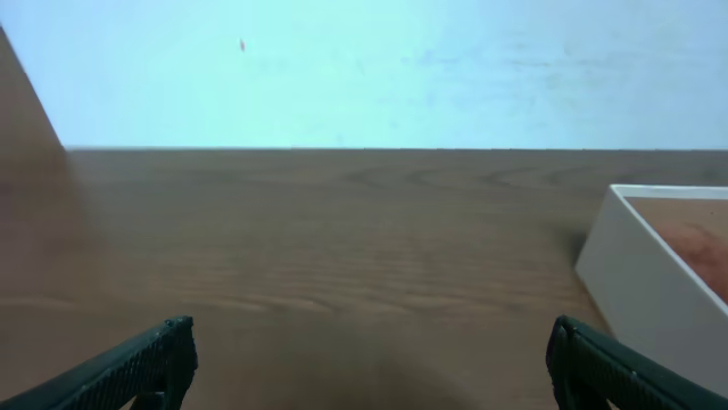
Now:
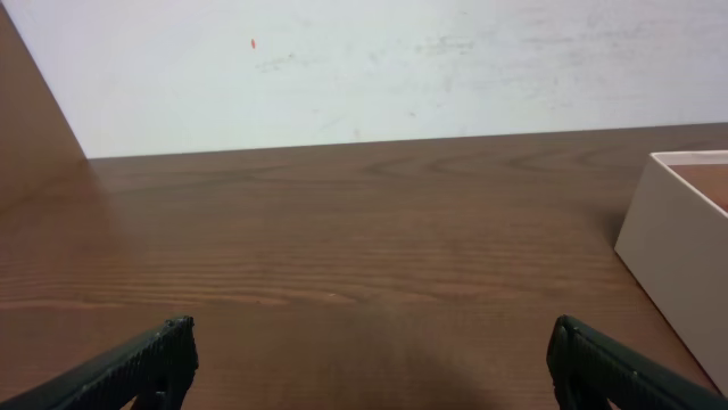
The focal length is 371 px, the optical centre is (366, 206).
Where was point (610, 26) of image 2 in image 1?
[584, 55]
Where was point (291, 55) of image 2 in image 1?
[280, 59]
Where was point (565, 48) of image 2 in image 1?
[543, 72]
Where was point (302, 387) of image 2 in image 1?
[278, 392]
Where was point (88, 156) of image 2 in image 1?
[64, 145]
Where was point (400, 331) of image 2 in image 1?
[374, 341]
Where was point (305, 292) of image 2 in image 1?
[284, 298]
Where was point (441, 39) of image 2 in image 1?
[427, 55]
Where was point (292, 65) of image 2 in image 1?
[280, 69]
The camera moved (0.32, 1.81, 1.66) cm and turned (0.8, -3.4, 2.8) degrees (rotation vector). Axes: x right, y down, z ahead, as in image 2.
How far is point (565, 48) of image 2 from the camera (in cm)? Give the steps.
Match in image 1: (543, 72)
Lens distortion: small
Without the rotation = (543, 72) rotated by (-0.8, 3.4, -2.8) degrees = (563, 65)
Shift in y = 65 - 48 = 17 px
Pixels from centre = 65 - 206 = -141 px
Depth = (focal length * move down - pixels from centre * move ahead) / shift = (371 * 1.81 - (-141) * 1.66) / 17 = (671.51 - (-234.06)) / 17 = 905.57 / 17 = 53.3 cm
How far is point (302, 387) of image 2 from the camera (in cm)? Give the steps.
Match in image 1: (278, 392)
Lens distortion: small
Without the rotation = (278, 392) rotated by (-0.8, 3.4, -2.8) degrees = (310, 400)
Shift in y = 400 - 387 = 13 px
Pixels from centre = 400 - 206 = 194 px
Depth = (focal length * move down - pixels from centre * move ahead) / shift = (371 * 1.81 - 194 * 1.66) / 13 = (671.51 - 322.04) / 13 = 349.47 / 13 = 26.9 cm
